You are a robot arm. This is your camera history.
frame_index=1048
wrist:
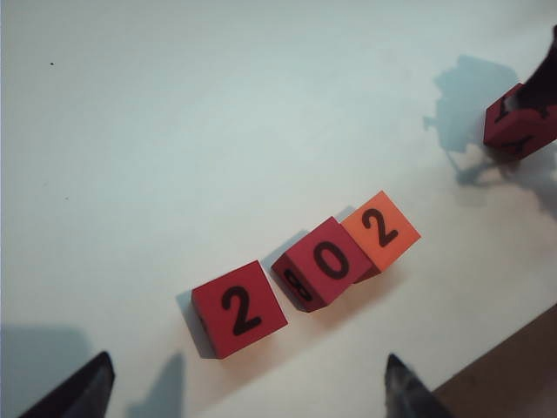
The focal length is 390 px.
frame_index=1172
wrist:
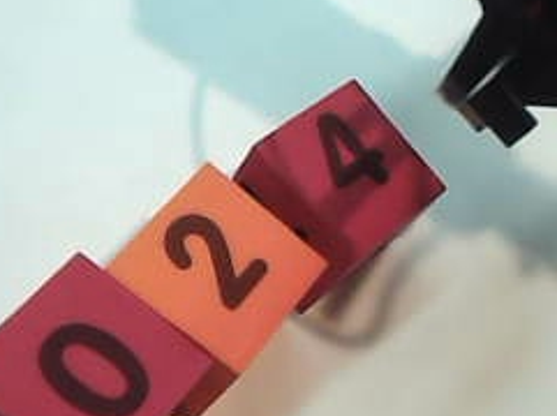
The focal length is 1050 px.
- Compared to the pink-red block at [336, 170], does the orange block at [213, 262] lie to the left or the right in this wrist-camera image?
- Left
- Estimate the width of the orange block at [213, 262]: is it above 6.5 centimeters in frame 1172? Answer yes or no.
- No
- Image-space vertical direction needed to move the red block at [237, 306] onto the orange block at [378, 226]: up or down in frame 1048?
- Up
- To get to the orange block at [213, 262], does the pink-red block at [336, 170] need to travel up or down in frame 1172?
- Down
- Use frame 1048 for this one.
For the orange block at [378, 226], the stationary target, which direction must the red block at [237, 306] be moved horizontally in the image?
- Right
